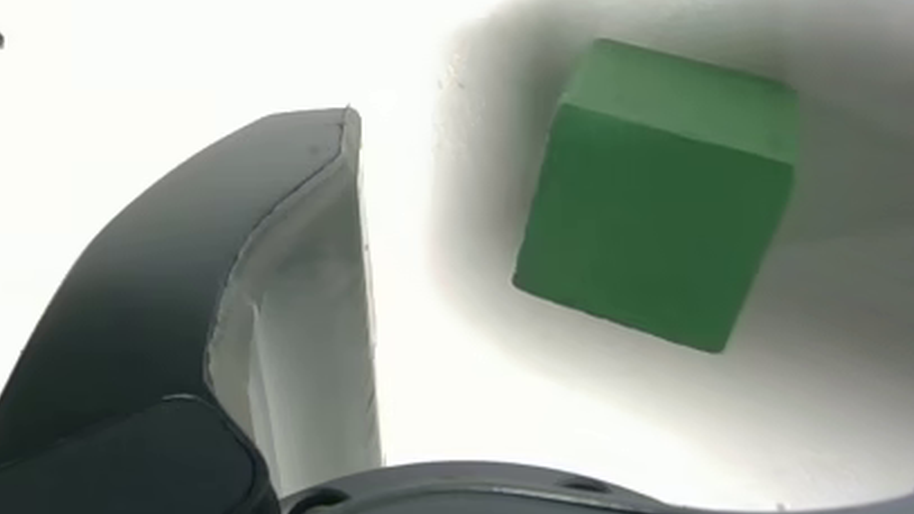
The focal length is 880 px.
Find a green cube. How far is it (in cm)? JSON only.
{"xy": [659, 191], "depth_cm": 14.8}
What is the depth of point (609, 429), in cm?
22.2
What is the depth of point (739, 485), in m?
0.21
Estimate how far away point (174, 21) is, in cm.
22.2
